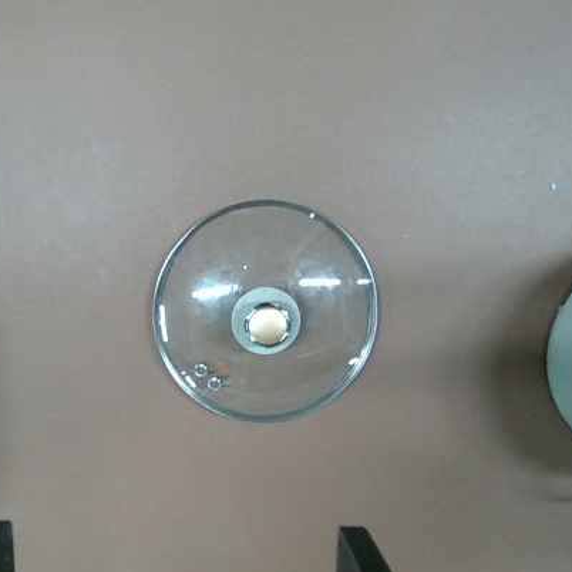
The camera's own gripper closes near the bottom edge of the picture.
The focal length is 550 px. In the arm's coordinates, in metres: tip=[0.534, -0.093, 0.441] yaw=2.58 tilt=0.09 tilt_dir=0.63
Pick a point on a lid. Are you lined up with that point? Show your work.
Lid: at (265, 306)
Spot straight below the gripper: (215, 334)
Offset right in the picture ≈ 0.051 m
Offset up in the picture ≈ 0.035 m
Picture right, in the arm's axes = (cos(yaw), sin(yaw)) = (cos(2.58), sin(2.58)) = (-0.846, 0.533)
Picture up, in the arm's axes = (-sin(yaw), cos(yaw)) = (-0.533, -0.846)
Move = offset right * picture right + offset up * picture up = 0.051 * (-0.846, 0.533) + 0.035 * (-0.533, -0.846) = (-0.062, -0.002) m
Goal = tip + move = (0.534, -0.093) + (-0.062, -0.002) = (0.472, -0.095) m
Length of the move = sqrt((-0.062)^2 + (-0.002)^2) = 0.062 m
Lined up (within 0.02 m)? 0.062 >= 0.02, so no
